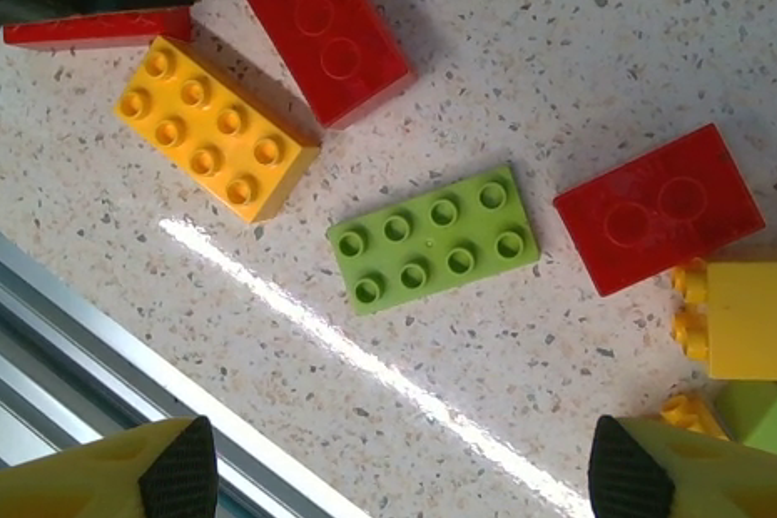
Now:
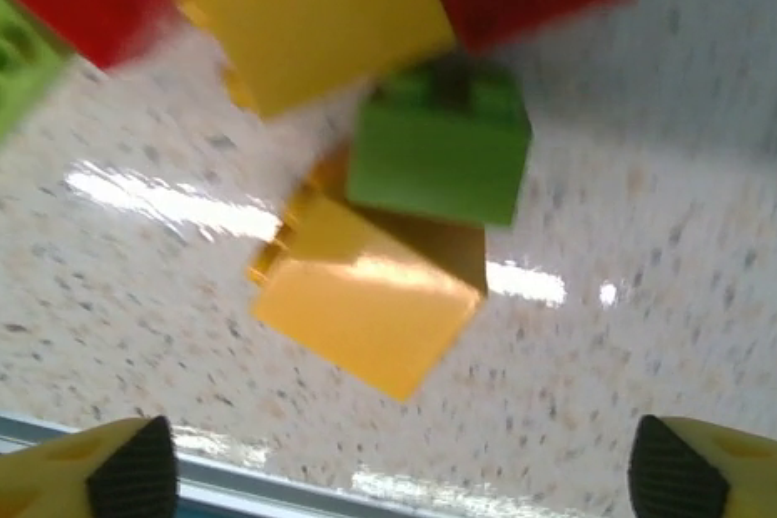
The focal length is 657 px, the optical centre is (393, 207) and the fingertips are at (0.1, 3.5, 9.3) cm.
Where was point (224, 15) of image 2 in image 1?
[721, 304]
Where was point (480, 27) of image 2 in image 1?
out of view
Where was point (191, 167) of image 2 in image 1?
[572, 359]
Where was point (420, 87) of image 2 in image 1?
out of view
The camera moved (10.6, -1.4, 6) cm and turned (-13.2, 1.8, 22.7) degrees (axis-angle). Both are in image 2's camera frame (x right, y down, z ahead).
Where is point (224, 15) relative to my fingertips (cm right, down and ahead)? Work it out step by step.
Match in image 1: (721, 304)
Lens distortion: small
With the camera's turn undone = (721, 304) rotated by (13.2, -1.8, -22.7) degrees = (683, 25)
Shift in x = 683 - 224 = 459 px
Pixels from centre = 683 - 393 = 290 px
Depth = (focal length * move right - pixels from centre * move ahead) / shift = (657 * 10.6 - 290 * 6) / 459 = (6964.2 - 1740) / 459 = 5224.2 / 459 = 11.4 cm
Right of the camera = (x - centre x) * depth / focal length = (224 - 393) * 11.4 / 657 = -2.9 cm
Down from the camera = (y - centre y) * depth / focal length = (15 - 207) * 11.4 / 657 = -3.3 cm
From the fingertips = (right, down, depth) - fingertips = (-2.9, -3.3, 11.4) - (0.1, 3.5, 9.3) = (-3.0, -6.8, 2.1) cm
Between the fingers? no
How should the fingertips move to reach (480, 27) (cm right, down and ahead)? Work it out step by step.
Match in image 1: out of view, so can't triangulate
Estimated depth: about 11.6 cm
Right of the camera = (x - centre x) * depth / focal length = (480 - 393) * 11.6 / 657 = 1.5 cm
Down from the camera = (y - centre y) * depth / focal length = (27 - 207) * 11.6 / 657 = -3.2 cm
From the fingertips = (right, down, depth) - fingertips = (1.5, -3.2, 11.6) - (0.1, 3.5, 9.3) = (1.4, -6.7, 2.3) cm
Between the fingers? no
